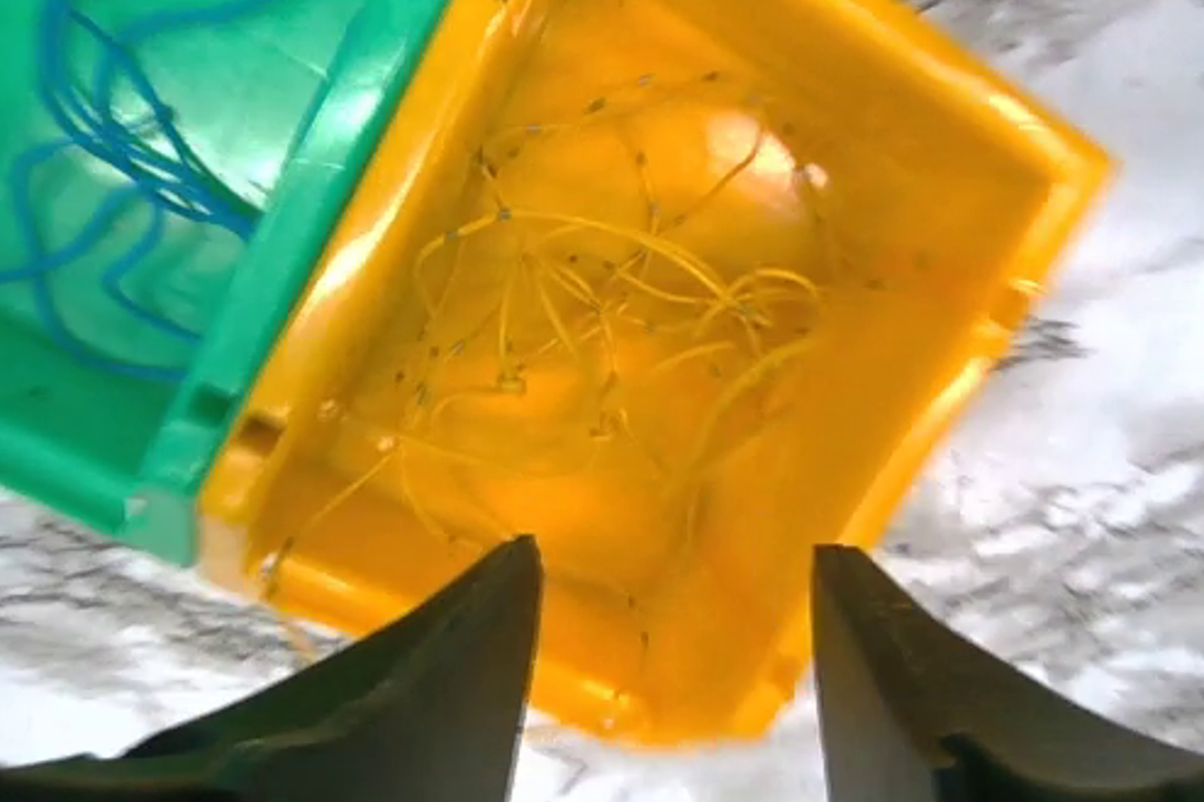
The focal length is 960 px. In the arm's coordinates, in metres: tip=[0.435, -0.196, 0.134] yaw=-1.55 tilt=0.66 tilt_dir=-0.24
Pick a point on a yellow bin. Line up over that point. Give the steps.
Yellow bin: pixel (698, 230)
Spot straight below the gripper: (619, 419)
Offset right in the picture: about 0.022 m
Offset up in the picture: about 0.050 m
Picture right, in the arm's axes = (cos(yaw), sin(yaw)) = (cos(-1.55), sin(-1.55)) = (0.021, -1.000)
Picture up, in the arm's axes = (-sin(yaw), cos(yaw)) = (1.000, 0.021)
Move = offset right * picture right + offset up * picture up = 0.022 * (0.021, -1.000) + 0.050 * (1.000, 0.021) = (0.050, -0.021) m
New position = tip + move = (0.435, -0.196) + (0.050, -0.021) = (0.485, -0.217) m
Distance to move = sqrt(0.050^2 + (-0.021)^2) = 0.054 m
Lined up before the move (within 0.02 m)? 0.054 >= 0.02, so no
